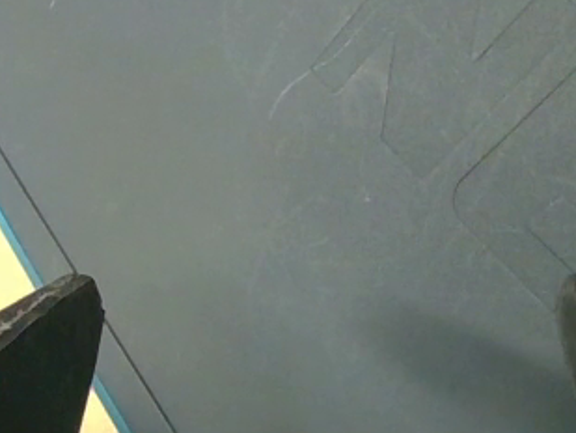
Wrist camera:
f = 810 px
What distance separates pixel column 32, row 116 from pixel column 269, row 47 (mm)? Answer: Around 109 mm.
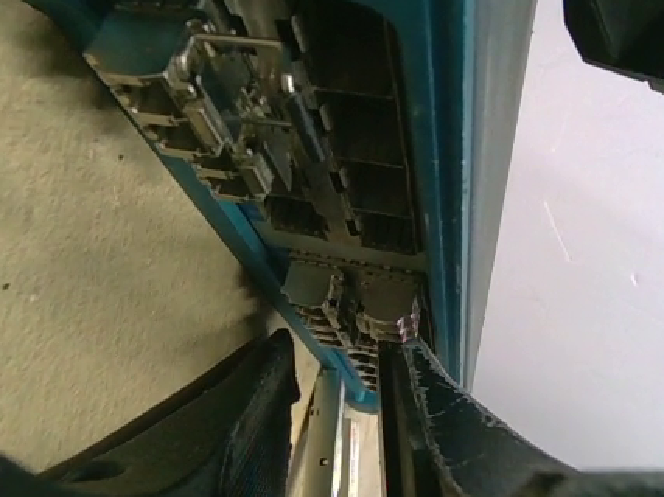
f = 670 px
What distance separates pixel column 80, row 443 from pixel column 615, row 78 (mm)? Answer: Around 596 mm.
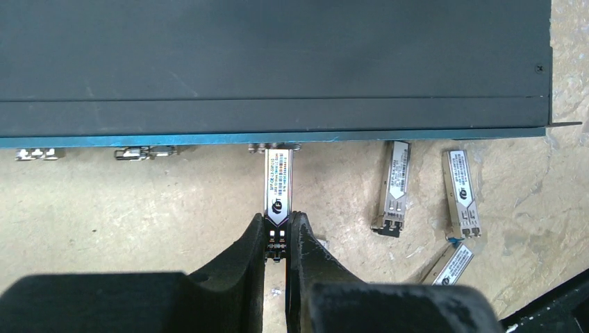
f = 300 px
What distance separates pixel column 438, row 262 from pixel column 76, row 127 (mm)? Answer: Around 218 mm.
